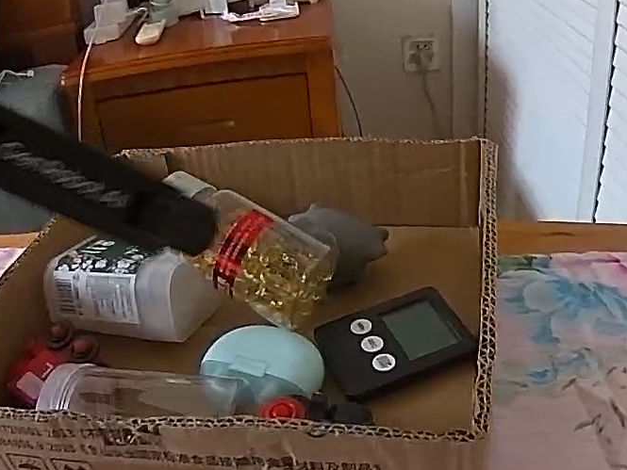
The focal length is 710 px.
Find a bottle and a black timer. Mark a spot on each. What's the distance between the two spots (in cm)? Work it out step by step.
Bottle: pixel (262, 261), depth ≈ 31.6 cm
Black timer: pixel (371, 349), depth ≈ 33.6 cm
Offset in the image plane ≈ 6.4 cm
Depth offset = 33.6 - 31.6 = 2.0 cm
Straight-line distance = sqrt(offset in the image plane^2 + depth offset^2) = sqrt(6.4^2 + 2.0^2) = 6.7 cm
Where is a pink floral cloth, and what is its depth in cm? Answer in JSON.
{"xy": [613, 384], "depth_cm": 34.4}
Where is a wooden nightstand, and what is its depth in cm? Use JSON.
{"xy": [215, 82], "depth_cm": 109.5}
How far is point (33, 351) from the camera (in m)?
0.326
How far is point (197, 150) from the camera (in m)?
0.436
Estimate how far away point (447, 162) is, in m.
0.426
